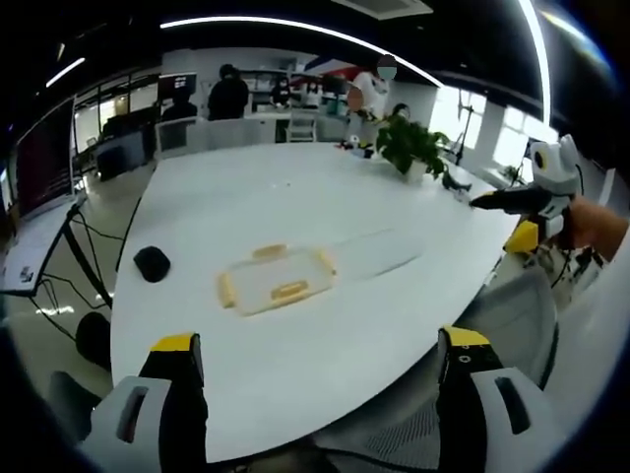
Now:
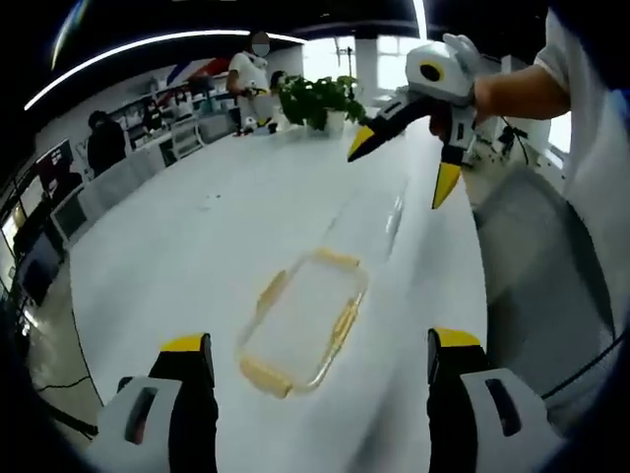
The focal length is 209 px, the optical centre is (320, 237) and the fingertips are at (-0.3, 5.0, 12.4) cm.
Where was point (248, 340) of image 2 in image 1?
[236, 269]
